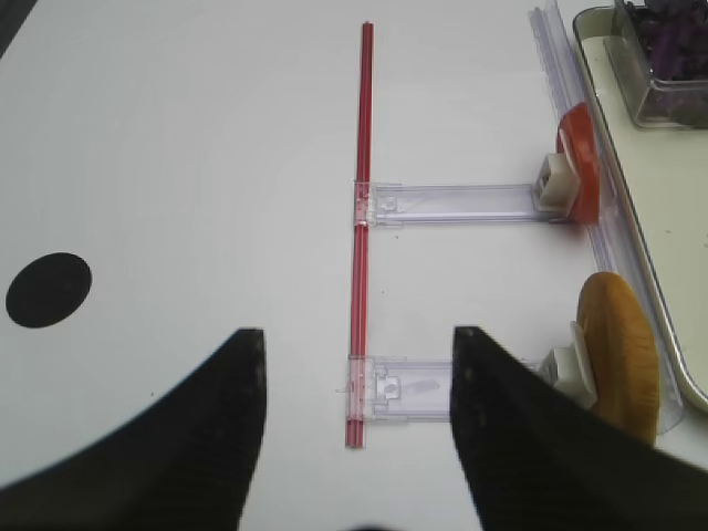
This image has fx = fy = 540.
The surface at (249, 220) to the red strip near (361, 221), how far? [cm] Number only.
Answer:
8.5
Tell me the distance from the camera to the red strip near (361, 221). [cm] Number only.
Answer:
40.2
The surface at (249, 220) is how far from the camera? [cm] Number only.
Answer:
41.2
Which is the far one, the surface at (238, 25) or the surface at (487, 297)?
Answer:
surface at (238, 25)
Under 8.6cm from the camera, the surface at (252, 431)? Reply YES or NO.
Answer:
NO.
